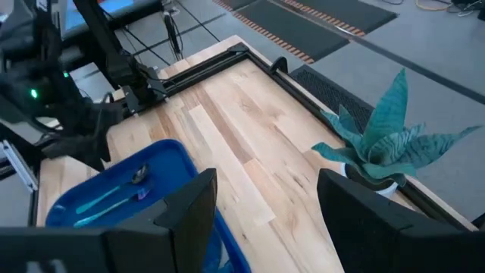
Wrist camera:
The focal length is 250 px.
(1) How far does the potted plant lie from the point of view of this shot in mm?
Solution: 378 mm
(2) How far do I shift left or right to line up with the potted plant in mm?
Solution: Right by 203 mm
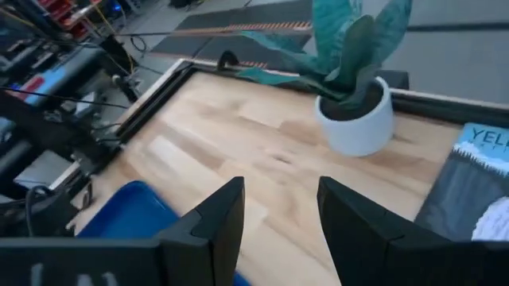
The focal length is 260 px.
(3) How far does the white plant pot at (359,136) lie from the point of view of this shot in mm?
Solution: 343 mm
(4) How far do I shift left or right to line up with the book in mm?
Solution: Right by 212 mm
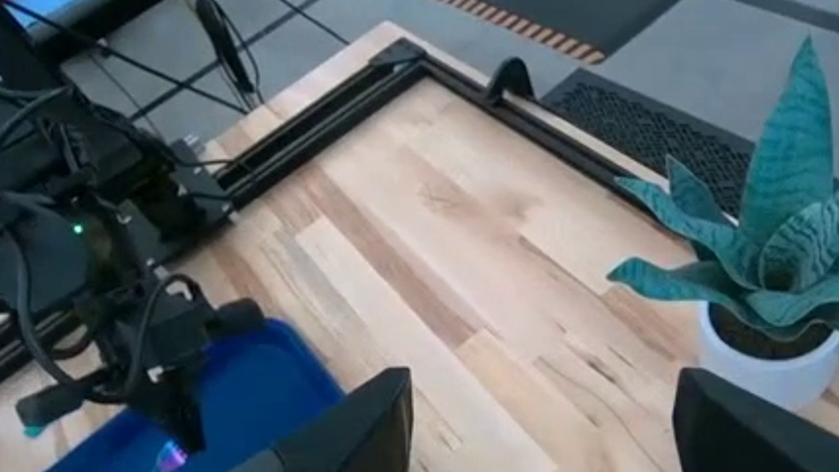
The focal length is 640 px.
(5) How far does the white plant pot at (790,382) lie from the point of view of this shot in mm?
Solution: 443 mm
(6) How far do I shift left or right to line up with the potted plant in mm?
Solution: Right by 175 mm
